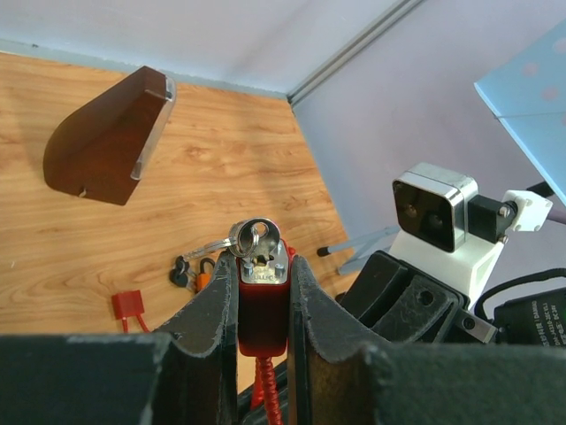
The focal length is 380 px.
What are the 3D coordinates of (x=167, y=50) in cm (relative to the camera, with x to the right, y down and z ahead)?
(-20.9, -29.1, 68.3)

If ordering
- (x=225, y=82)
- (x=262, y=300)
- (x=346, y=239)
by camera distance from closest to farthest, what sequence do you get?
(x=262, y=300)
(x=225, y=82)
(x=346, y=239)

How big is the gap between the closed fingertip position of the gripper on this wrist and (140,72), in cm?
33.4

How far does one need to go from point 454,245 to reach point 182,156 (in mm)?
531

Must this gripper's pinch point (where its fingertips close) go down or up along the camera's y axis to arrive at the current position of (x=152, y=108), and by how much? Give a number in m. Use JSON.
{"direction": "up", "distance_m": 0.130}

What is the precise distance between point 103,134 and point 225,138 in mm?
357

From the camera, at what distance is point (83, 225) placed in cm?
48.5

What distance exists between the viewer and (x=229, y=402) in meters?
0.067

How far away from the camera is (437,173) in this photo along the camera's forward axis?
0.725 feet

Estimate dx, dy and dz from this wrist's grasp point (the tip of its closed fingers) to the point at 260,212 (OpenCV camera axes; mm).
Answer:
(-38, -20, 589)

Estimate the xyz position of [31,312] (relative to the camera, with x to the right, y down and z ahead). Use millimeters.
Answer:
(-275, 110, 404)

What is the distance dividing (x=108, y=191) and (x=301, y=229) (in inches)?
16.26

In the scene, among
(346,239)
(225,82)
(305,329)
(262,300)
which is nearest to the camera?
(305,329)

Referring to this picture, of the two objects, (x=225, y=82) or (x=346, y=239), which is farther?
(x=346, y=239)

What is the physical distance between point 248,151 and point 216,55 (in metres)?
0.199

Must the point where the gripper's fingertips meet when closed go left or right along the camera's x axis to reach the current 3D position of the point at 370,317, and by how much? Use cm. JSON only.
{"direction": "right", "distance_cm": 5.4}

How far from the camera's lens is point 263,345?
0.409 feet

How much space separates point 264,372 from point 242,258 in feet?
0.132

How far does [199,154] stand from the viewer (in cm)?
68.5

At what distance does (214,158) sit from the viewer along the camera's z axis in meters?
0.708

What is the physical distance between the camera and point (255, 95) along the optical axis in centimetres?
89.7

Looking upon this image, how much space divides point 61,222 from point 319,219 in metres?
0.539

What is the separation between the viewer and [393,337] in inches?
7.66

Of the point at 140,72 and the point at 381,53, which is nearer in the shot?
the point at 140,72

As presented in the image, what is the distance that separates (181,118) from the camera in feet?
2.271

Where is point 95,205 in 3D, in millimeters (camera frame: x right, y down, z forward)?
(-253, -9, 507)

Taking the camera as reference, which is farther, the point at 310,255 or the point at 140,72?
the point at 310,255
